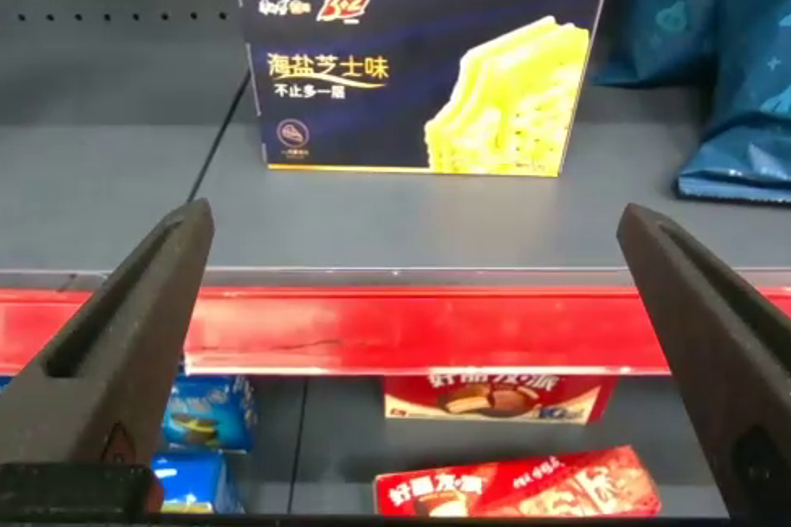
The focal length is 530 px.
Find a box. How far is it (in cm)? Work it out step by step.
Location: (419, 47)
Edge pixels: (251, 60), (584, 64)
Size in the image = √((584 − 251)² + (64 − 60)²) = 333 px
True size ≈ 18.0 cm
Depth = focal length × true size ÷ size in the image = 530 × 18.0 ÷ 333 = 28.6 cm
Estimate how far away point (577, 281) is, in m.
0.243
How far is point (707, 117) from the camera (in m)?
0.373
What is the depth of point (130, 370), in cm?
8.2
